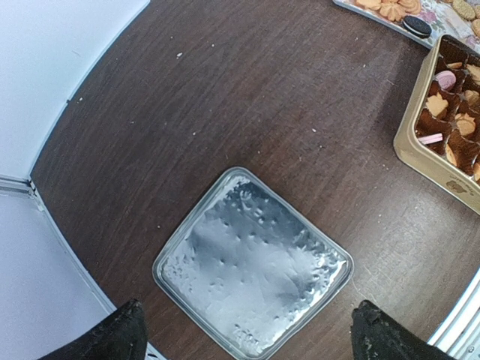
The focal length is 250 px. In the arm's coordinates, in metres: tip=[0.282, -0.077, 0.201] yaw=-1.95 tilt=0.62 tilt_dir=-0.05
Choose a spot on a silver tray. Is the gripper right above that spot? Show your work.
Silver tray: pixel (245, 265)
Where the gripper would land: (286, 260)
Gap right in the image ≈ -0.048 m
Gap up in the image ≈ -0.007 m
Image right, in the arm's axes = (cos(yaw), sin(yaw)) = (cos(-1.95), sin(-1.95)) = (-0.370, -0.929)
Image up, in the arm's axes = (-sin(yaw), cos(yaw)) = (0.929, -0.370)
Move = gap right * image right + gap up * image up = -0.048 * (-0.370, -0.929) + (-0.007) * (0.929, -0.370) = (0.011, 0.047) m
Target = tip + move = (0.282, -0.077) + (0.011, 0.047) = (0.293, -0.030) m
Length of the move = sqrt(0.011^2 + 0.047^2) = 0.048 m
Lined up (within 0.02 m)? 0.048 >= 0.02, so no
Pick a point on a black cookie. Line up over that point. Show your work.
Black cookie: pixel (415, 25)
Where the gripper would land: (286, 260)
Gap right in the image ≈ 0.204 m
Gap up in the image ≈ 0.306 m
Image right, in the arm's axes = (cos(yaw), sin(yaw)) = (cos(-1.95), sin(-1.95)) = (-0.370, -0.929)
Image up, in the arm's axes = (-sin(yaw), cos(yaw)) = (0.929, -0.370)
Move = gap right * image right + gap up * image up = 0.204 * (-0.370, -0.929) + 0.306 * (0.929, -0.370) = (0.209, -0.303) m
Target = tip + move = (0.282, -0.077) + (0.209, -0.303) = (0.491, -0.380) m
Length of the move = sqrt(0.209^2 + (-0.303)^2) = 0.368 m
Already lined up (within 0.02 m)? 0.368 >= 0.02, so no
